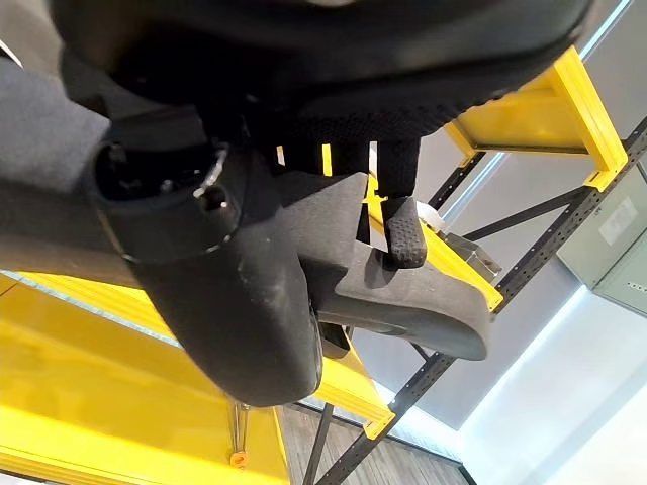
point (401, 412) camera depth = 70.9 cm.
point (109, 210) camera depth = 4.7 cm.
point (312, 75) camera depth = 4.8 cm.
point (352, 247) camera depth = 8.4 cm.
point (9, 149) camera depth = 6.5 cm.
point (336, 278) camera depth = 8.0 cm.
